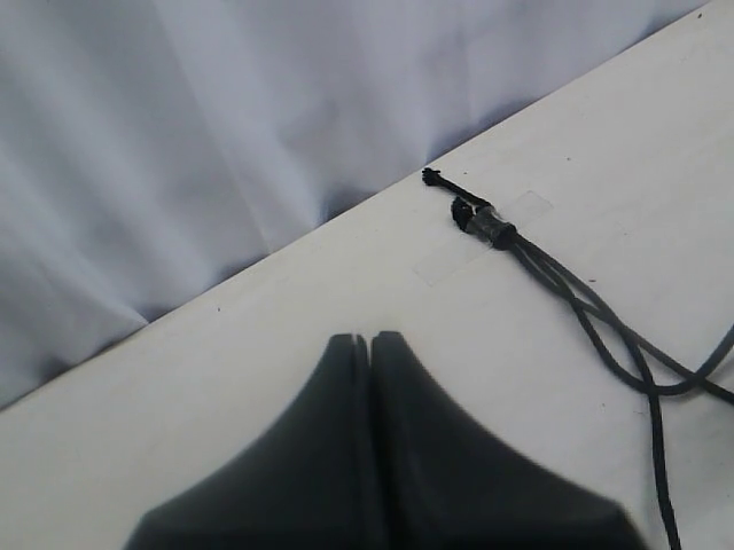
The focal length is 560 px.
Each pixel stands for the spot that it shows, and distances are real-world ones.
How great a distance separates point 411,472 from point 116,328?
508mm

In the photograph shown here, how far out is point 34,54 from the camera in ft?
1.179

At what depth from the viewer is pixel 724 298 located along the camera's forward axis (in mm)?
428

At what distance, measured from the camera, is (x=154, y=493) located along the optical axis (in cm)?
42.7

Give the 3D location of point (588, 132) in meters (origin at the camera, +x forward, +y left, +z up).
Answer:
(0.581, -0.229, 0.120)

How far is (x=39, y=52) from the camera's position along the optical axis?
0.360 m

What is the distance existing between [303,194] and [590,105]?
32.2cm

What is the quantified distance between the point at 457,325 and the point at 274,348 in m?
0.157

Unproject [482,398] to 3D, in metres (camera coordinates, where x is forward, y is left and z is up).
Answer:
(0.420, -0.087, -0.110)

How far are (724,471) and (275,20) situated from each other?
432 millimetres

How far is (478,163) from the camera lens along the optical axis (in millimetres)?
585

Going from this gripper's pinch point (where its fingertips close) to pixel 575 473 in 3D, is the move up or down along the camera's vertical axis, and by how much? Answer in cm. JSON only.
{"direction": "down", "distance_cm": 11.5}

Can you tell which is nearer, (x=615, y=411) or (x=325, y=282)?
(x=615, y=411)

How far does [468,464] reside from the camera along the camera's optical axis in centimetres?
6.8

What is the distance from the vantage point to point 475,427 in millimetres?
80

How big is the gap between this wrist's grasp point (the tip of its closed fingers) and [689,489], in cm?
32.5

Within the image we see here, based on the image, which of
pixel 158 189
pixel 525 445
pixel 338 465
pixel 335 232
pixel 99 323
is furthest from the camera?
pixel 335 232

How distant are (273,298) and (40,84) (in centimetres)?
25.1

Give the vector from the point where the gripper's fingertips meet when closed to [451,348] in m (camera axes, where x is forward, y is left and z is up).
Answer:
(0.332, -0.067, -0.048)

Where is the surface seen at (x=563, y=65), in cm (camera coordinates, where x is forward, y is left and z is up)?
(62.7, -21.9, 20.3)

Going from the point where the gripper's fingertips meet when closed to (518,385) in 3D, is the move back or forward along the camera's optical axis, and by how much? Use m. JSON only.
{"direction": "forward", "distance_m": 0.300}

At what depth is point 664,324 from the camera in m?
0.425

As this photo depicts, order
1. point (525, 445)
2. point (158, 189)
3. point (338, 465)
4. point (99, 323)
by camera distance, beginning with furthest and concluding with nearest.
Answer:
1. point (99, 323)
2. point (158, 189)
3. point (525, 445)
4. point (338, 465)

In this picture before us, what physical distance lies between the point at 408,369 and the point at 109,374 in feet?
1.581

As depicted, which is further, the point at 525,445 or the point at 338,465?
the point at 525,445

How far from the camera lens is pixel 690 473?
1.168 ft
